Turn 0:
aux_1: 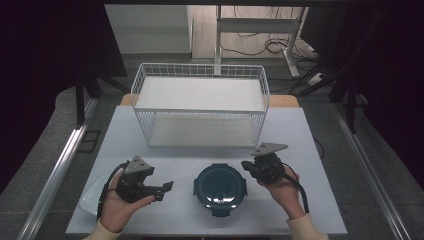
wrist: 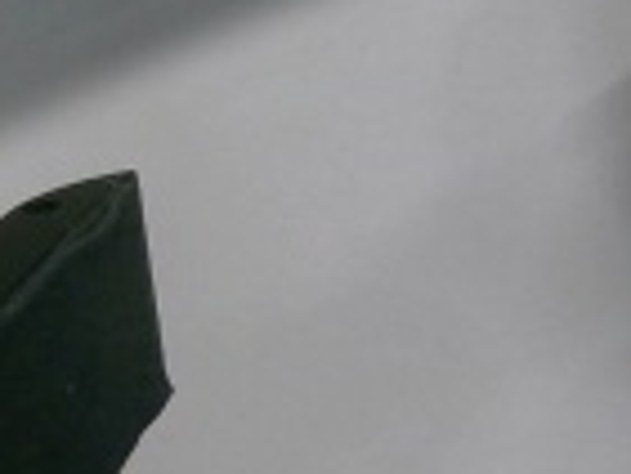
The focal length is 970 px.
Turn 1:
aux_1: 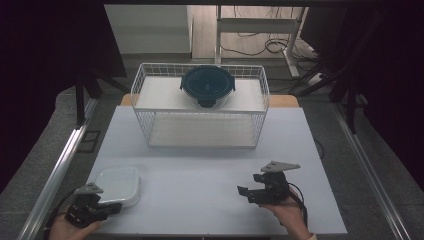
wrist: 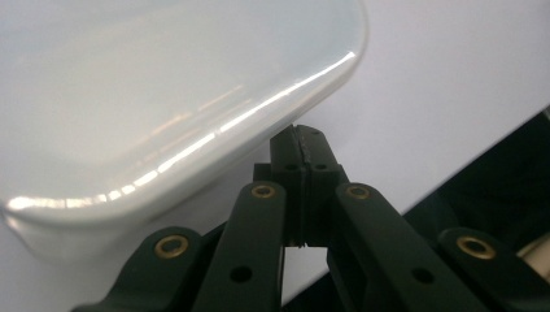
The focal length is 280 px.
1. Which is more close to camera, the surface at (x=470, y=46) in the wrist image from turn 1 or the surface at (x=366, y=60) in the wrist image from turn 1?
the surface at (x=366, y=60) in the wrist image from turn 1
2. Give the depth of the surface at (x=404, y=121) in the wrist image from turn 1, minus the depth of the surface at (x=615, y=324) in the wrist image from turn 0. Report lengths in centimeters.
-5.1 cm
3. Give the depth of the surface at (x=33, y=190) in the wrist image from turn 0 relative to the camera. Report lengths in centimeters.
roughly 23.7 cm
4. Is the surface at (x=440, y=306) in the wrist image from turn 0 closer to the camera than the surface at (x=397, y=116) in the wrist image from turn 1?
no
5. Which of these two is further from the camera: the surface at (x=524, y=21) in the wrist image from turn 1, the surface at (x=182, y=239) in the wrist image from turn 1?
the surface at (x=524, y=21) in the wrist image from turn 1
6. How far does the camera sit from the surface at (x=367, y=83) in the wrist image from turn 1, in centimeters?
roughly 17.2 cm
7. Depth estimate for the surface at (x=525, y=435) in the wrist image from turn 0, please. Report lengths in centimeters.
roughly 21.0 cm
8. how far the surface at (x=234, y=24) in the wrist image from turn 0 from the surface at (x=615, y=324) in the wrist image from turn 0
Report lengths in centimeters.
roughly 12.6 cm
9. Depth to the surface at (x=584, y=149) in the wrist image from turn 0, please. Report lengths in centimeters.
roughly 24.8 cm
